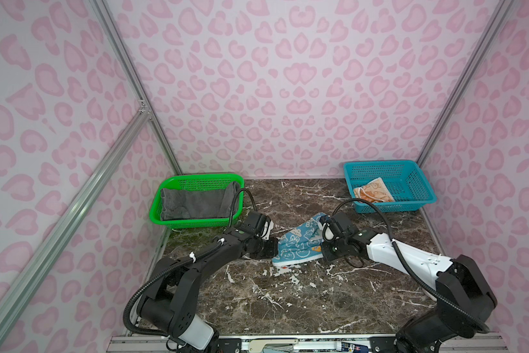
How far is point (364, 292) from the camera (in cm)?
86.7
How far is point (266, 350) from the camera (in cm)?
72.6
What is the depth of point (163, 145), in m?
1.068
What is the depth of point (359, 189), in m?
1.010
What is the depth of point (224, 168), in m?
1.226
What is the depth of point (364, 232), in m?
0.647
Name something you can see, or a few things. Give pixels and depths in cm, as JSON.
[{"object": "aluminium front rail", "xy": [334, 349], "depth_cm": 75.9}, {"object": "grey stapler tool", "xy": [280, 349], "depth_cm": 73.1}, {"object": "small blue battery pack", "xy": [361, 349], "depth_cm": 73.3}]
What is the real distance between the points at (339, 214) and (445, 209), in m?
0.630
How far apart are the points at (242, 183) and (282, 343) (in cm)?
64.6
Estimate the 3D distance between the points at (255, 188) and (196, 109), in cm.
43.4
